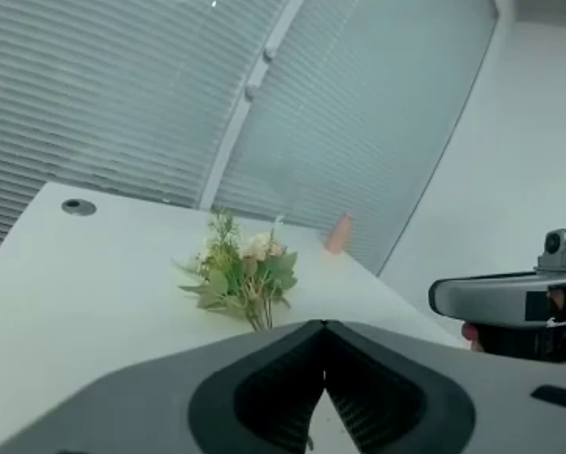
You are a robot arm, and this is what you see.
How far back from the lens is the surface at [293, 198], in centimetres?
78.0cm
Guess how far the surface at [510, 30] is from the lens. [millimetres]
788mm
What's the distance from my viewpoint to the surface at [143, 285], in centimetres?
31.6cm
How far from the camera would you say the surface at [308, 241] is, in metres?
0.728m
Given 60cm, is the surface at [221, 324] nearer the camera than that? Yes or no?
yes
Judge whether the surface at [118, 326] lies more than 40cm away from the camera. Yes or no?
no
